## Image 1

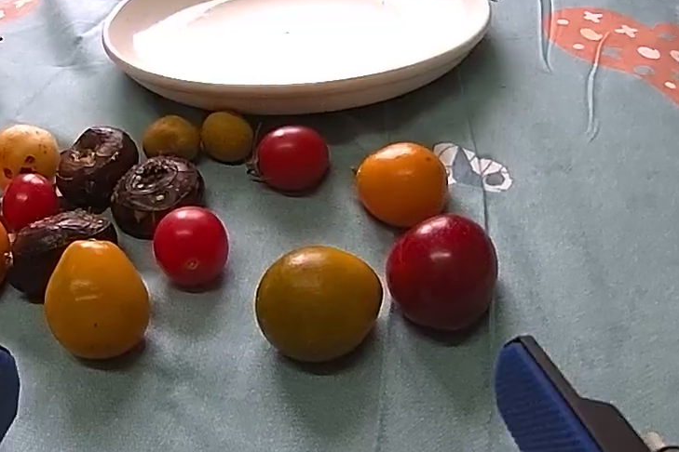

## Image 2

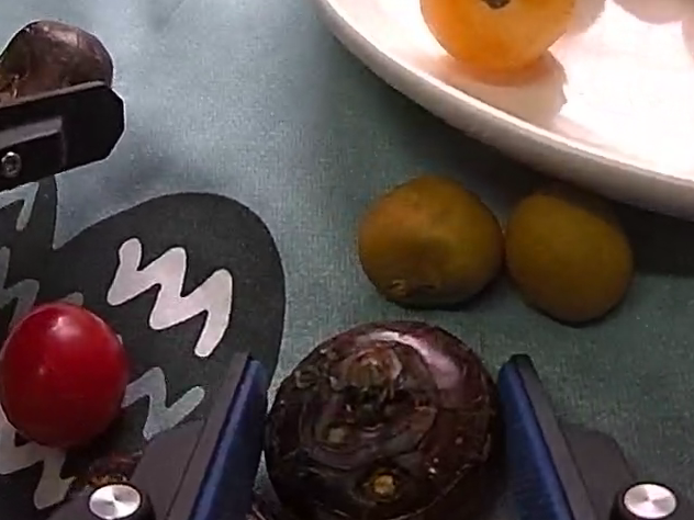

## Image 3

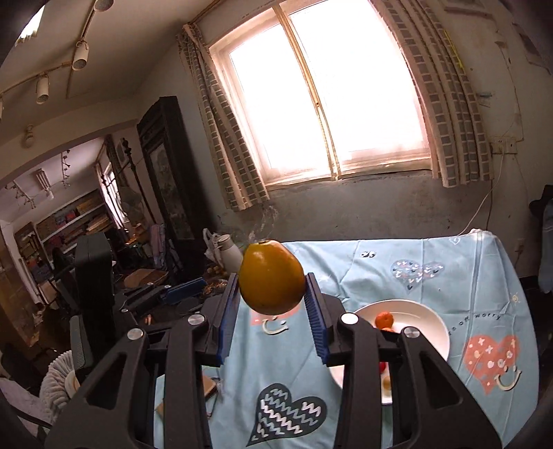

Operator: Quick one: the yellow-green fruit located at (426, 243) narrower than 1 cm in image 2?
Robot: no
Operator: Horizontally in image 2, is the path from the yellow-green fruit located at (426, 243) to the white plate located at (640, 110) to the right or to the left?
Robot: right
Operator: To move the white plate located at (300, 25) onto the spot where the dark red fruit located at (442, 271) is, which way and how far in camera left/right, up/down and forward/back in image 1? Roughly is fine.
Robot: right by 3 cm, down by 14 cm, back by 22 cm
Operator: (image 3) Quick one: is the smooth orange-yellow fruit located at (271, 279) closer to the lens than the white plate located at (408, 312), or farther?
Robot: closer
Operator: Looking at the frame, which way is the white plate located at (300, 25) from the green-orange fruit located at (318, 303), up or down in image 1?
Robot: up
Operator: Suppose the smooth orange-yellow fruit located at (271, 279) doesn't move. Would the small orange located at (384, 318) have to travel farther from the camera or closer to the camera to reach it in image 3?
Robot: closer
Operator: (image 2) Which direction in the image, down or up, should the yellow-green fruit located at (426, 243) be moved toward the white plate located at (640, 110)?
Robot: up
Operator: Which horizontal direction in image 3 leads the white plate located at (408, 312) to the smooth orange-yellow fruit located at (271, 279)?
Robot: left
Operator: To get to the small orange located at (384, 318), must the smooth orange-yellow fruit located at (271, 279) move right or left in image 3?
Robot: right
